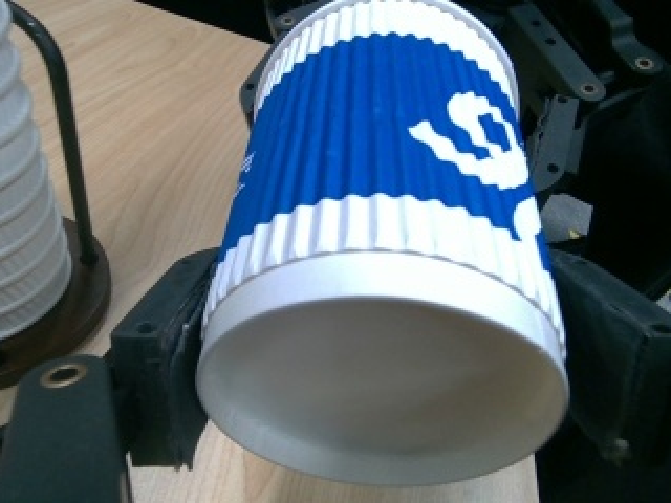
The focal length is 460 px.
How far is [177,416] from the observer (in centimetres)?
6.9

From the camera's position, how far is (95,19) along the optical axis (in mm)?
454

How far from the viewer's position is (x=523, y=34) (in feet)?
0.473

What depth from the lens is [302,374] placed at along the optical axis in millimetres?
67

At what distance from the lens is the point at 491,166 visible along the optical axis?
7.4 centimetres

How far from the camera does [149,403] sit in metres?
0.067

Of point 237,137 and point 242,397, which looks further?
point 237,137

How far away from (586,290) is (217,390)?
61 mm

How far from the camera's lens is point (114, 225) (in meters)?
0.269

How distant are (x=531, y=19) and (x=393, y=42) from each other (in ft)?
0.284

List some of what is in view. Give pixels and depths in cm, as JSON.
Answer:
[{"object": "holder", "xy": [70, 317], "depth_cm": 20.9}, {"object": "cup", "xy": [378, 198], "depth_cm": 6.3}]

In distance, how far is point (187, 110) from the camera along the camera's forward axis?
378mm

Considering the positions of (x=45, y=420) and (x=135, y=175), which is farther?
(x=135, y=175)

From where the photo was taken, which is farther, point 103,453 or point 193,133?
point 193,133

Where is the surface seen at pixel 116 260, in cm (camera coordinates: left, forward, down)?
(12.2, 25.2, 0.5)

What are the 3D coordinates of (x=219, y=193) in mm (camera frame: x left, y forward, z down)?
(80, 312, -40)

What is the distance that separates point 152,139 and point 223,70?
14.4 centimetres

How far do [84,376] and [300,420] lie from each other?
34 millimetres
